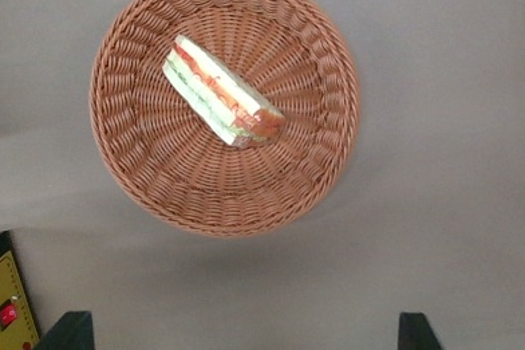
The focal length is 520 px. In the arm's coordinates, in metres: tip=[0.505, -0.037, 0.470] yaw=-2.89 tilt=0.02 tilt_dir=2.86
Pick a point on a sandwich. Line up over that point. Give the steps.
Sandwich: pixel (221, 90)
Going straight down, the gripper lands at: (271, 130)
Gap right in the image ≈ -0.047 m
Gap up in the image ≈ 0.053 m
Image right, in the arm's axes = (cos(yaw), sin(yaw)) = (cos(-2.89), sin(-2.89)) = (-0.969, -0.249)
Image up, in the arm's axes = (-sin(yaw), cos(yaw)) = (0.249, -0.969)
Move = gap right × image right + gap up × image up = -0.047 × (-0.969, -0.249) + 0.053 × (0.249, -0.969) = (0.059, -0.040) m
New position = tip + move = (0.505, -0.037) + (0.059, -0.040) = (0.564, -0.077) m
Length of the move = √(0.059² + (-0.040)²) = 0.071 m
Lined up to begin with (within 0.02 m)? 0.071 ≥ 0.02, so no
